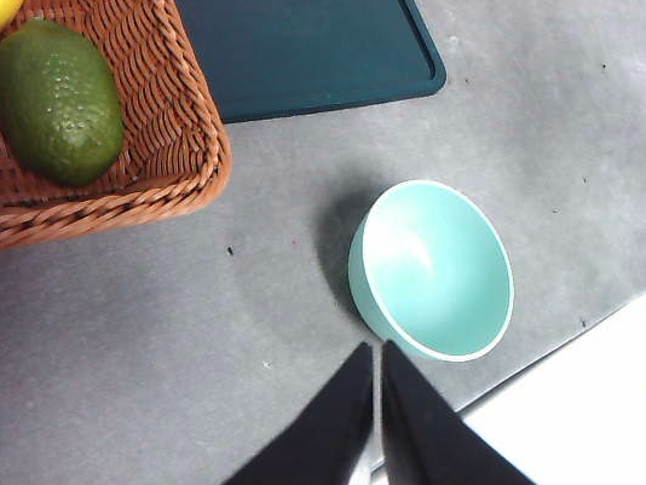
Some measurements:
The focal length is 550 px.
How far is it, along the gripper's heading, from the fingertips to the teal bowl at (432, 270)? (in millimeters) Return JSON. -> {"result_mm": 276}
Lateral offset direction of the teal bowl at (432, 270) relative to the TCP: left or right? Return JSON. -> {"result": "right"}
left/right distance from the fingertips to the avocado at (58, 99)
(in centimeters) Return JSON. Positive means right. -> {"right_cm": -14.7}
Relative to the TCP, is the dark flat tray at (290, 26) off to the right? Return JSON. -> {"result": false}
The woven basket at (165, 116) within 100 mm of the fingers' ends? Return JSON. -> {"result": false}
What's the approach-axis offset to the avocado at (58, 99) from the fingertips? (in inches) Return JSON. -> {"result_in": 6.0}
